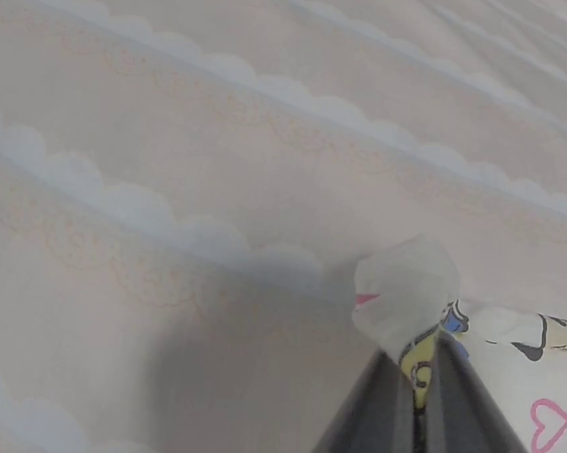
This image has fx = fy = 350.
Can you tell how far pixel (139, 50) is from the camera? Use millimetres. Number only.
155
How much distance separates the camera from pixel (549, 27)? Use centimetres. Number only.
24.9
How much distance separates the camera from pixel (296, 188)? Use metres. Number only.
0.139
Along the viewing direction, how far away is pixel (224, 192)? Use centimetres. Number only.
13.5
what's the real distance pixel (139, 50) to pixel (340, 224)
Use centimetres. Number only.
12.3
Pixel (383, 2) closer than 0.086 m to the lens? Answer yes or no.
no
